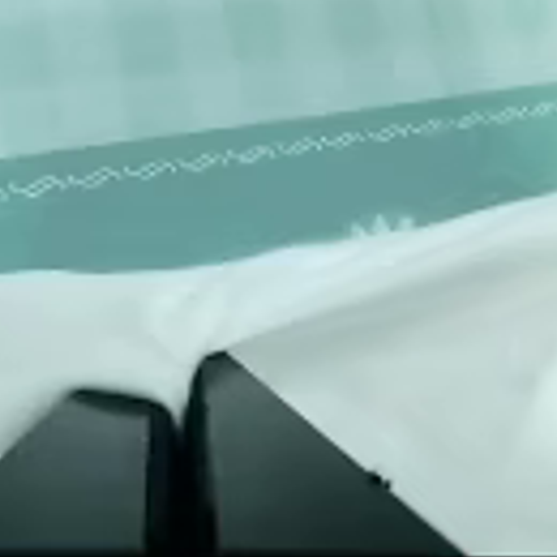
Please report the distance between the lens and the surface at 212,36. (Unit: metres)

0.610 m.

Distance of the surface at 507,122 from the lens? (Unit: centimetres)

70.0 cm.

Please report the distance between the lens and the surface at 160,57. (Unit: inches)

23.3 in.

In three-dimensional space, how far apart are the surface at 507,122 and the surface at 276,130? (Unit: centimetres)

17.5 cm.

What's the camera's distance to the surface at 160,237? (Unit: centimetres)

57.4 cm.

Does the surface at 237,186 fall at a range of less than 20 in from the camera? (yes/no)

No.

